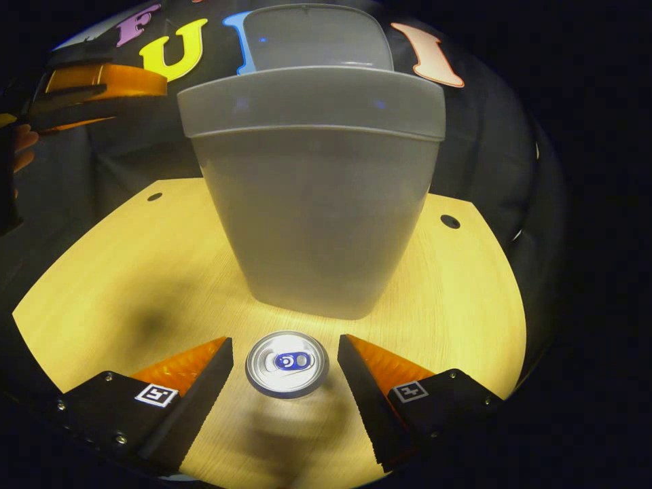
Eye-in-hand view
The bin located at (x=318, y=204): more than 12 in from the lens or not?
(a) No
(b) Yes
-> a
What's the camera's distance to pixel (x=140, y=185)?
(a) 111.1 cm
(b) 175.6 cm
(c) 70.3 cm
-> c
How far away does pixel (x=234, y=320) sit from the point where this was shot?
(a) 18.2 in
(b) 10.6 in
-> b
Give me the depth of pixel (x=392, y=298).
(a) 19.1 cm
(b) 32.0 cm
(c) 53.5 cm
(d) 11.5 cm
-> b
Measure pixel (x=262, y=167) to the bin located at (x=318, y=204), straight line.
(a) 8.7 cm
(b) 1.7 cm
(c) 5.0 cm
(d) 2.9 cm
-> c
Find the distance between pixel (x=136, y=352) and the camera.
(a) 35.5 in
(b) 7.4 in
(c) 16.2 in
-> b
